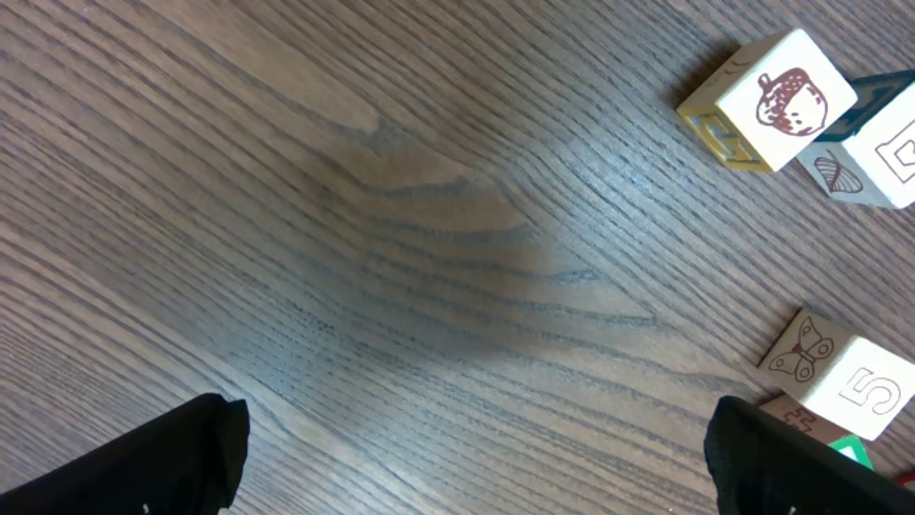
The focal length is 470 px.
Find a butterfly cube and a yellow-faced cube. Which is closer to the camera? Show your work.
Butterfly cube: pixel (844, 376), depth ≈ 15.8 cm
Yellow-faced cube: pixel (777, 95), depth ≈ 13.8 cm
Depths: 13.8 < 15.8
Answer: yellow-faced cube
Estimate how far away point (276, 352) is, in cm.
19.5
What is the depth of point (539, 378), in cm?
19.5
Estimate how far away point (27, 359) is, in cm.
19.8
